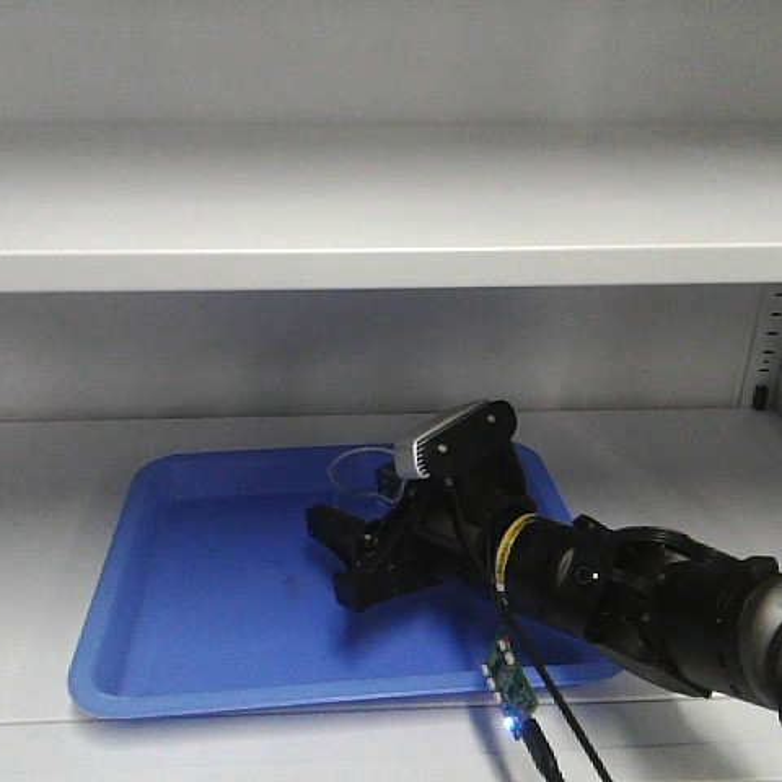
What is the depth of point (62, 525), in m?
0.639
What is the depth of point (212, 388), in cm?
78.7
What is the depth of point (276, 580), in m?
0.574
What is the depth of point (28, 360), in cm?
76.9
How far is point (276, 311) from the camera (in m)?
0.760
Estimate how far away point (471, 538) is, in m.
0.455
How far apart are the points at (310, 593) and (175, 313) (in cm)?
32.1
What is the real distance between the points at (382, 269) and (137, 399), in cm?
49.5
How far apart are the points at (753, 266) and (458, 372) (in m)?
0.436
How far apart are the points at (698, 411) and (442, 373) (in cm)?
26.6
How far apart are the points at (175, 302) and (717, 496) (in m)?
0.512
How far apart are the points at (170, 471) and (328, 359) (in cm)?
20.5
